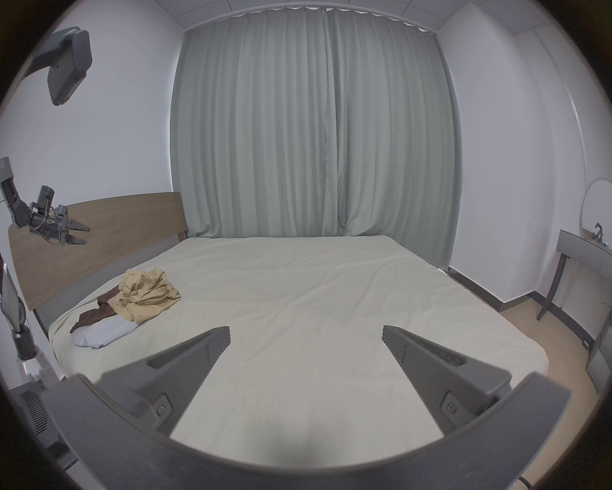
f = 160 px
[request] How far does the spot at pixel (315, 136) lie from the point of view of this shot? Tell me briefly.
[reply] About 1.23 m from the camera.
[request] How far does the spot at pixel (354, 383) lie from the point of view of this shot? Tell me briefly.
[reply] About 0.28 m from the camera.
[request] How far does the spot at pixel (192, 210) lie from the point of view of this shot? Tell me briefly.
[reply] About 1.37 m from the camera.
